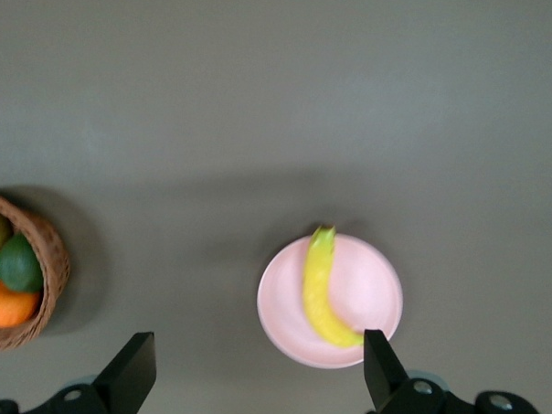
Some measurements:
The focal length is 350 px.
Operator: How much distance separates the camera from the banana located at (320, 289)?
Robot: Approximately 48.2 cm.
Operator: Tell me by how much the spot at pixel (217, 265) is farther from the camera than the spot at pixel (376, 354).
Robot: Approximately 40.6 cm.
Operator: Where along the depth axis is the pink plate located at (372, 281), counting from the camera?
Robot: Approximately 49.6 cm.
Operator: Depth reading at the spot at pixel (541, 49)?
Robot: Approximately 42.4 cm.
